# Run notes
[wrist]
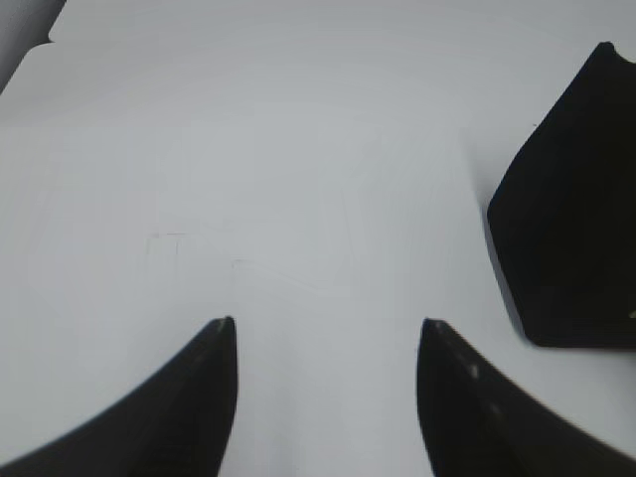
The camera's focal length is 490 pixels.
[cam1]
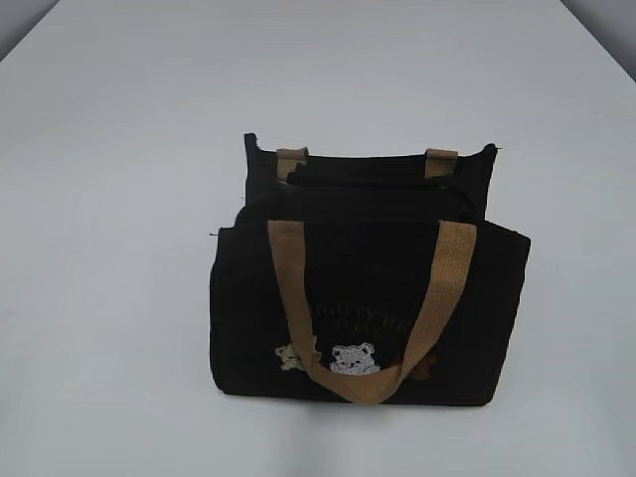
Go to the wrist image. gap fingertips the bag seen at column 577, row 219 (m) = 0.217
